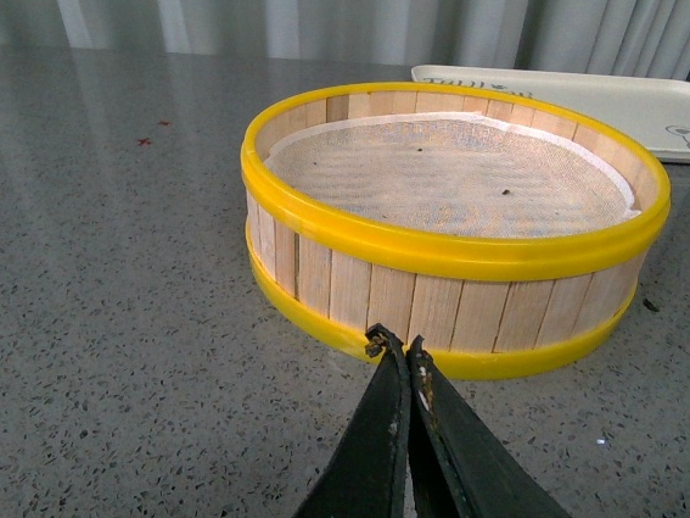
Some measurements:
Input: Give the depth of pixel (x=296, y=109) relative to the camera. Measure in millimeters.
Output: 305
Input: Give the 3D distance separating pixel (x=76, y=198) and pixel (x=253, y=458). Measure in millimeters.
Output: 240
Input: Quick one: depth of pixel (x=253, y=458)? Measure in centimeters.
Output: 17
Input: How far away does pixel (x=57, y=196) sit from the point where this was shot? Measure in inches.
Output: 13
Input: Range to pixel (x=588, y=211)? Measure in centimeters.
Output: 27
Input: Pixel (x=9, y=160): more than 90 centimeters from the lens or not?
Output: no
